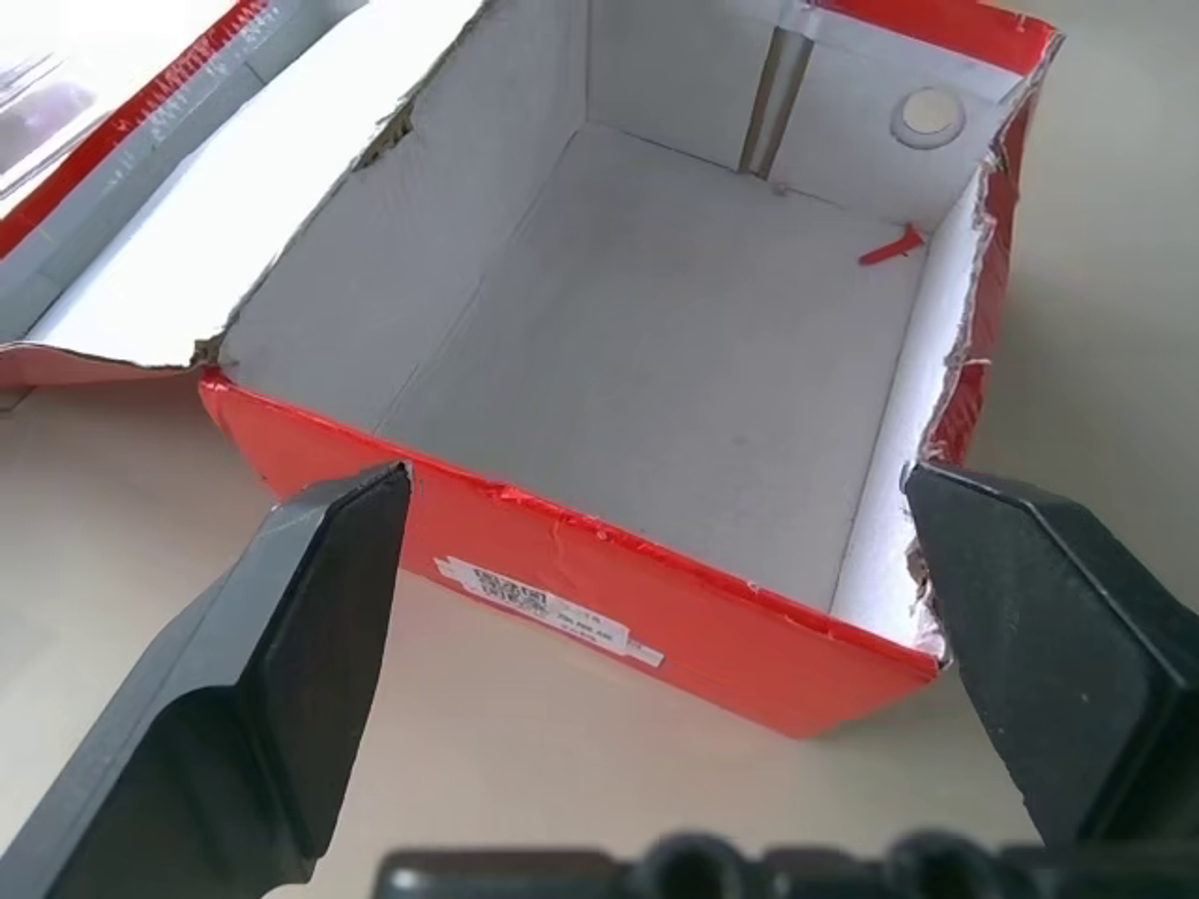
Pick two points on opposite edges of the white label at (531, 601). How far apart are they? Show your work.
True size ~ 5.9 cm
Edge pixels: (436, 562), (661, 656)
Size in the image = sqrt((661 - 436)**2 + (656 - 562)**2) = 244 px
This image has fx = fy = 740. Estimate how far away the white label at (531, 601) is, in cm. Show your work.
Distance from the camera = focal length * true size / size in the image = 740 * 5.9 / 244 = 17.9 cm
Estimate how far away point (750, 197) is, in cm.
27.1
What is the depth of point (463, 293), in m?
0.237
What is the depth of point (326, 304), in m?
0.164
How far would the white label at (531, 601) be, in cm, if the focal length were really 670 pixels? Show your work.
Distance from the camera = focal length * true size / size in the image = 670 * 5.9 / 244 = 16.2 cm
